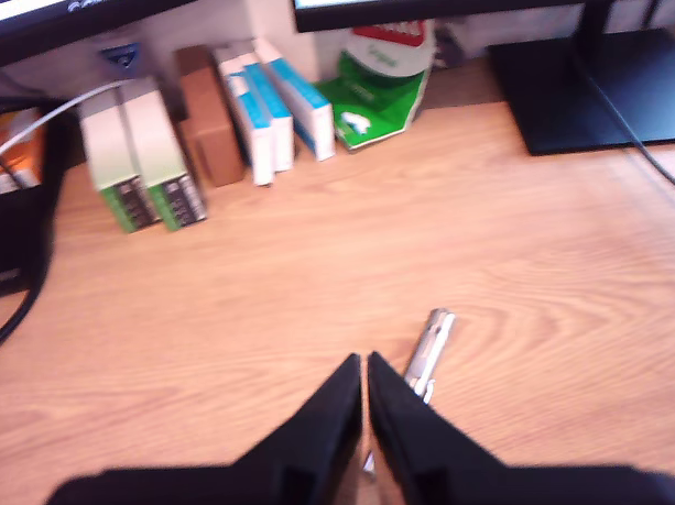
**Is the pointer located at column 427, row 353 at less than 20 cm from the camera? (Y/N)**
N

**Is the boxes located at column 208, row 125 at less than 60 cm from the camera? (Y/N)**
Y

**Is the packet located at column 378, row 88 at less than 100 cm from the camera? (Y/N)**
Y

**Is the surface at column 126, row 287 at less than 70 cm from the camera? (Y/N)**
Y

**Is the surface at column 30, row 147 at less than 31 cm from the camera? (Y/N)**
N

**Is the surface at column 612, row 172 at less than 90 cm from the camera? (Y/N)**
Y

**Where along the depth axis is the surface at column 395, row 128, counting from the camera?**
46.0 cm

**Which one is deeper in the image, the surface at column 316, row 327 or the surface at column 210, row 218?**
the surface at column 210, row 218

